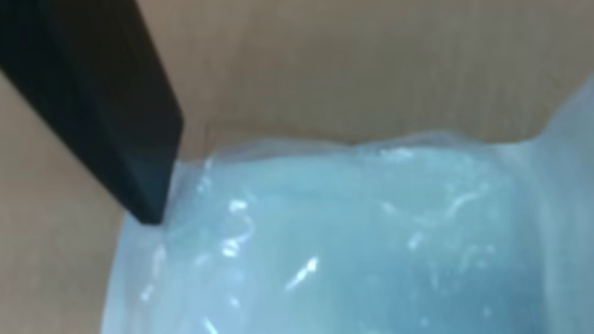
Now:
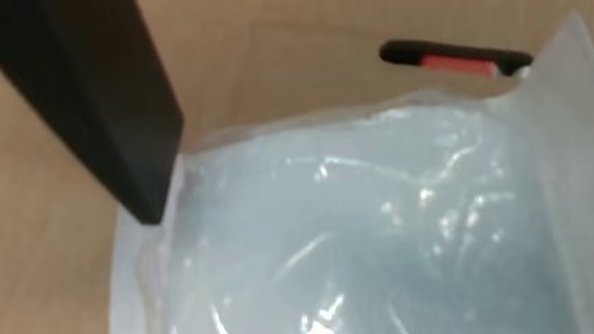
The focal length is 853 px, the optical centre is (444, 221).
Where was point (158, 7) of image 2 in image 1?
hidden
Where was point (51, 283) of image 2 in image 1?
out of view
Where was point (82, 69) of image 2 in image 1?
on the gripper
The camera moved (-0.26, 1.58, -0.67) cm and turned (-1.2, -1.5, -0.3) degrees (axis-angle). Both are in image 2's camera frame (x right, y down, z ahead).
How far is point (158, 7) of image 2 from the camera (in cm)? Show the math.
In image 1: hidden, so can't triangulate
Depth ~ 16.2 cm
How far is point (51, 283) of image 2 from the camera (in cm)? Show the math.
In image 1: out of view, so can't triangulate
Depth ~ 13.7 cm
